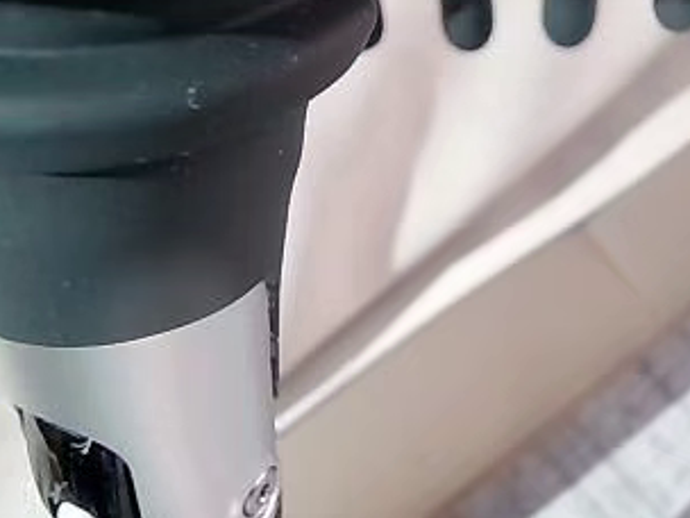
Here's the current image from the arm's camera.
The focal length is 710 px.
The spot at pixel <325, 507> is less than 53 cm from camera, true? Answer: yes
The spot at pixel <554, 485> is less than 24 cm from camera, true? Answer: no
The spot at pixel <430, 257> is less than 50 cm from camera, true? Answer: yes
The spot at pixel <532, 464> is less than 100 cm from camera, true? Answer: yes
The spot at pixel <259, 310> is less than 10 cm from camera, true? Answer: yes
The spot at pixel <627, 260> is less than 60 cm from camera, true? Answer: yes
